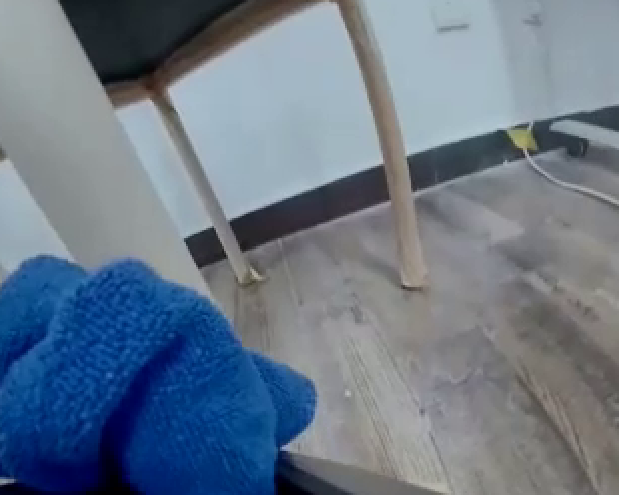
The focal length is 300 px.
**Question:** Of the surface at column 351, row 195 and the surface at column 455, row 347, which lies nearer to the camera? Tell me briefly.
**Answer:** Pretty sure it's the surface at column 455, row 347.

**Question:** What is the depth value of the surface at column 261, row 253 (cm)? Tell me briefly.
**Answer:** 68.6 cm, roughly.

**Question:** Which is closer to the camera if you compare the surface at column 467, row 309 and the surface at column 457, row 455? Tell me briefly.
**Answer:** Looks like the surface at column 457, row 455.

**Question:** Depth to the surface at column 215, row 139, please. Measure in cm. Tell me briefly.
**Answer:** 62.2 cm or so.

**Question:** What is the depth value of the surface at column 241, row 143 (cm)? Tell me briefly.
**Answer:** 63.7 cm, roughly.

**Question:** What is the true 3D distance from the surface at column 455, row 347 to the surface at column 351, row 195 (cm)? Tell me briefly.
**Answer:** My estimate is 45.5 cm.

